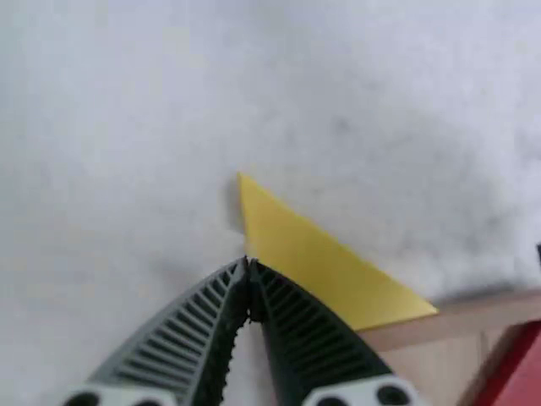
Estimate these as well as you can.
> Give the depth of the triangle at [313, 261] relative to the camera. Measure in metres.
Roughly 0.143 metres.
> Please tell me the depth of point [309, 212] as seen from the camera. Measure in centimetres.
Estimated at 14.4 centimetres.
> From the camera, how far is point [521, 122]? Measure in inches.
Point [521, 122] sits about 5.8 inches away.
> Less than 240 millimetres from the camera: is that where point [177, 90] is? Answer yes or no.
Yes
